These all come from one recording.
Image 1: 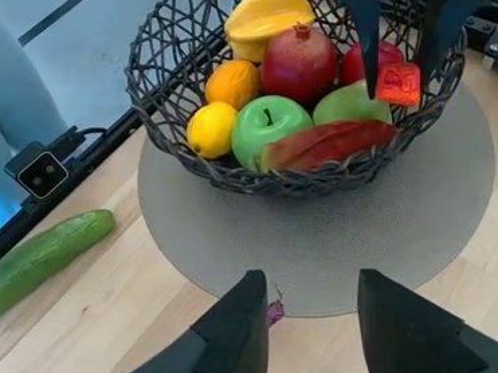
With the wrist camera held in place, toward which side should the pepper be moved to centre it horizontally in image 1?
left
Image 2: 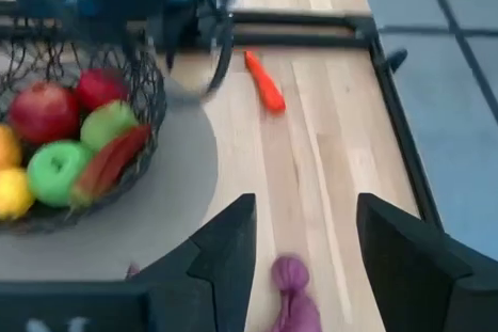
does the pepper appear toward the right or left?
left
